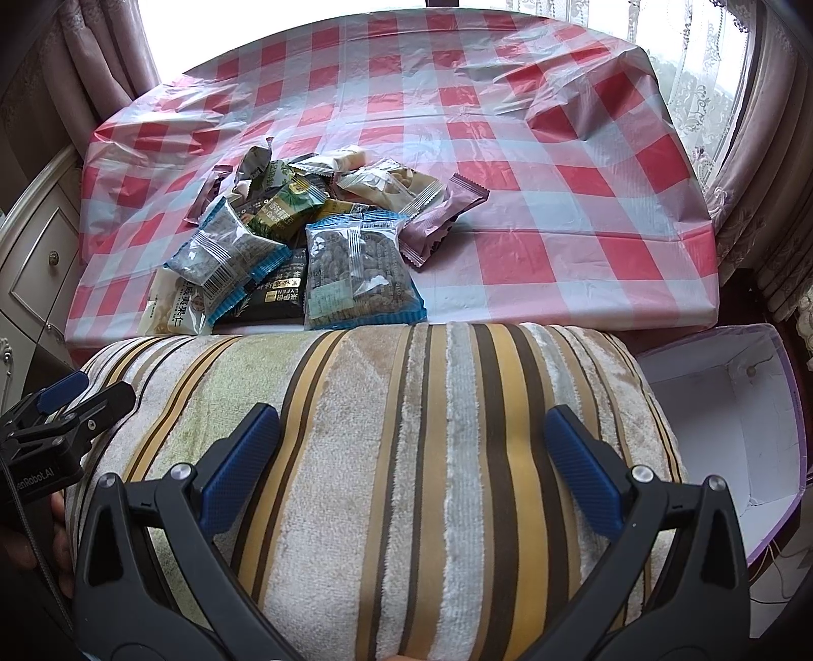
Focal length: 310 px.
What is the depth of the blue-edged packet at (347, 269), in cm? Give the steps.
Actual size ≈ 6.6 cm
Opposite edges: (307, 273), (406, 265)
Size in the image = √((406 - 307)² + (273 - 265)²) = 99 px
Distance = focal length × actual size / size in the image = 310 × 6.6 / 99 = 20.7 cm
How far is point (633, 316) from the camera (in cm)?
19.0
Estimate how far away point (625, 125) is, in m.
0.26
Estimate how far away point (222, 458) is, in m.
0.07
